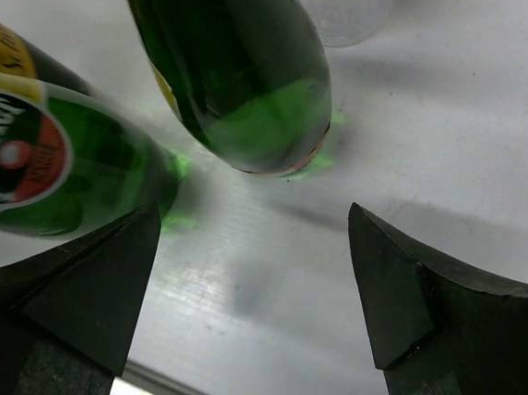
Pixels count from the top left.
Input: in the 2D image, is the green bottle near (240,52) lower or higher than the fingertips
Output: higher
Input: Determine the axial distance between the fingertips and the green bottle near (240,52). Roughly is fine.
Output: 8 millimetres
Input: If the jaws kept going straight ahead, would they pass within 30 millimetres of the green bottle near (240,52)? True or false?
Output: false
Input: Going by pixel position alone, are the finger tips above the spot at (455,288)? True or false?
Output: true
